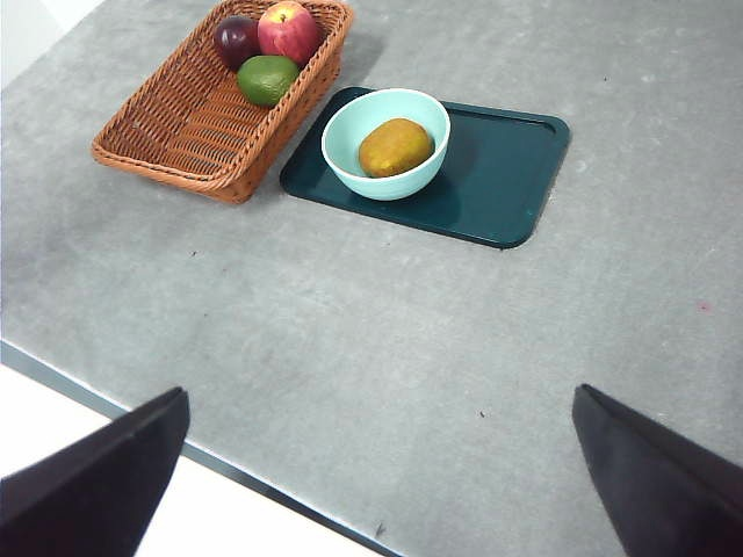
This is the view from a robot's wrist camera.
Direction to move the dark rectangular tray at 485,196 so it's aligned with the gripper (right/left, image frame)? Left
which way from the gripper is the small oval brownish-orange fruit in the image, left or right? Right
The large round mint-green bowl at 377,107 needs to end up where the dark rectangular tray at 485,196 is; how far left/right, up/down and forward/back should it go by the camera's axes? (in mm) Right: 102mm, then down: 92mm, then back: 25mm
